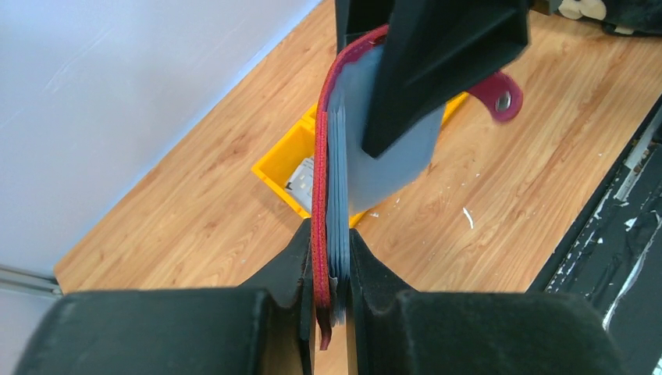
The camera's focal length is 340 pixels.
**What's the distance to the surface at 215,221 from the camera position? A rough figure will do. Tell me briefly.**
The surface at 215,221 has a depth from the camera of 0.61 meters.

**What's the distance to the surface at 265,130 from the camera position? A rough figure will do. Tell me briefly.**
The surface at 265,130 has a depth from the camera of 0.68 meters.

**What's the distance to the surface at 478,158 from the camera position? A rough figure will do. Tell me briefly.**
The surface at 478,158 has a depth from the camera of 0.52 meters.

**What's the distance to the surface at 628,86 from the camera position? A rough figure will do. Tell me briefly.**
The surface at 628,86 has a depth from the camera of 0.50 meters.

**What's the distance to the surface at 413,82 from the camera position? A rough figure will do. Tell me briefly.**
The surface at 413,82 has a depth from the camera of 0.13 meters.

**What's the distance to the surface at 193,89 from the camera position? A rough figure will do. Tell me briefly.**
The surface at 193,89 has a depth from the camera of 0.73 meters.

